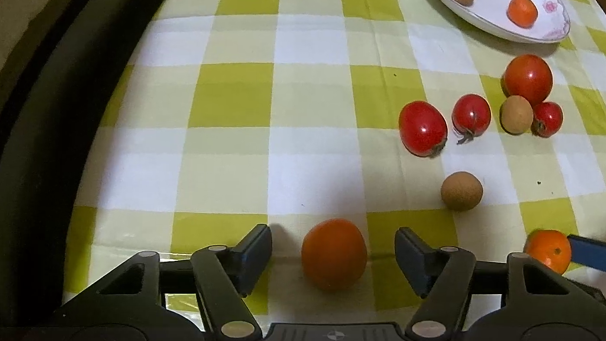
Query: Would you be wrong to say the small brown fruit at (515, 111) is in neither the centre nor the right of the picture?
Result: yes
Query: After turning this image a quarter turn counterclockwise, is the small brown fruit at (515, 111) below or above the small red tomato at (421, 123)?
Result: above
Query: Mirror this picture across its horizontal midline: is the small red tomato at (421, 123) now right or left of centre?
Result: right
